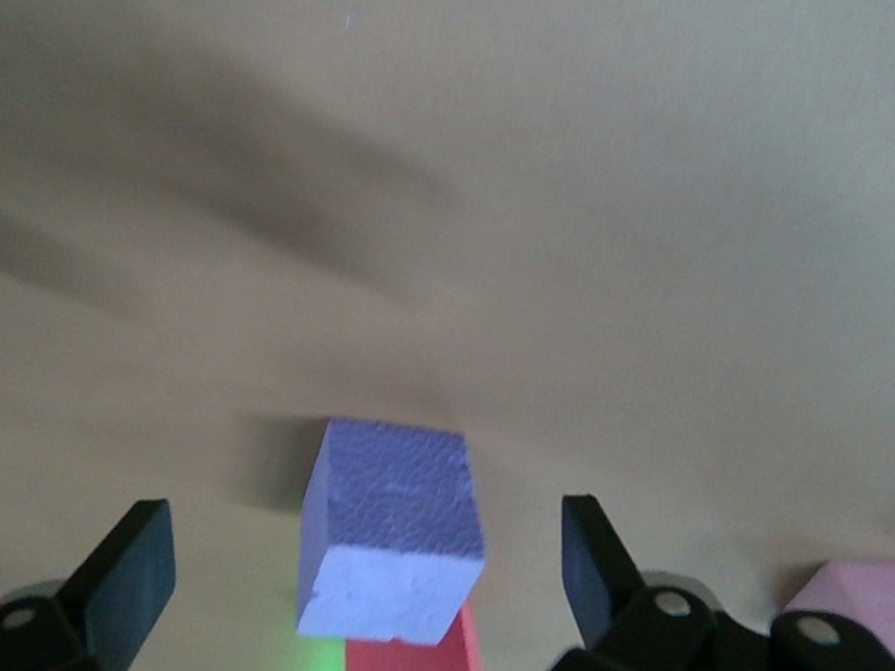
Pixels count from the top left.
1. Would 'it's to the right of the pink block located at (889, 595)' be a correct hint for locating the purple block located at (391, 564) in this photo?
no
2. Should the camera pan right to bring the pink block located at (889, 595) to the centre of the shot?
yes
